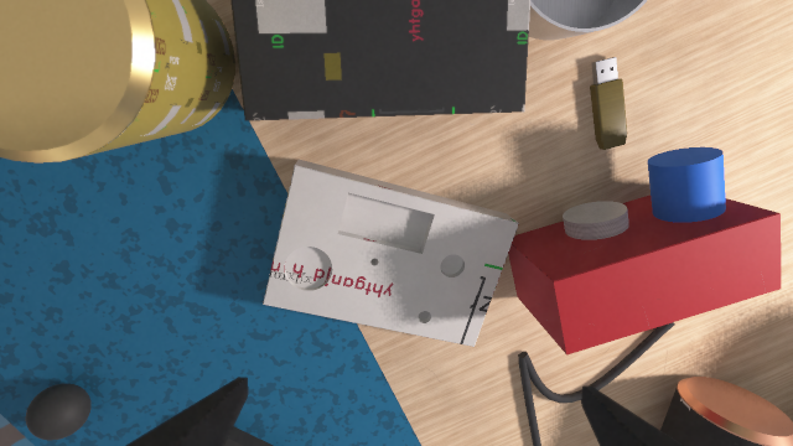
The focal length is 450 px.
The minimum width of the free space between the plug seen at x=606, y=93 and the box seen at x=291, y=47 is 2.4 inches.
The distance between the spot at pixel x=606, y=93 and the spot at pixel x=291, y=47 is 6.8 inches.
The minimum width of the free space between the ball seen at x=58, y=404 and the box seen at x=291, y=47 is 7.6 inches.
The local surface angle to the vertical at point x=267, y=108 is 90 degrees.
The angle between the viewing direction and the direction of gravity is 17 degrees.
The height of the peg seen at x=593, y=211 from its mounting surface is 0.4 inches.
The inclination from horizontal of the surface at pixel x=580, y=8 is 0 degrees.
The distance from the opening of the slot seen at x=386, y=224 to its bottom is 0.3 inches.
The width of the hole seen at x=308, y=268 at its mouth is 1.0 inches.
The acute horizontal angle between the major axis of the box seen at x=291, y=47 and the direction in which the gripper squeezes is 2 degrees.
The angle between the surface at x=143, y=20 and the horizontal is 46 degrees.
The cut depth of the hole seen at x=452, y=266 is 0.2 inches.
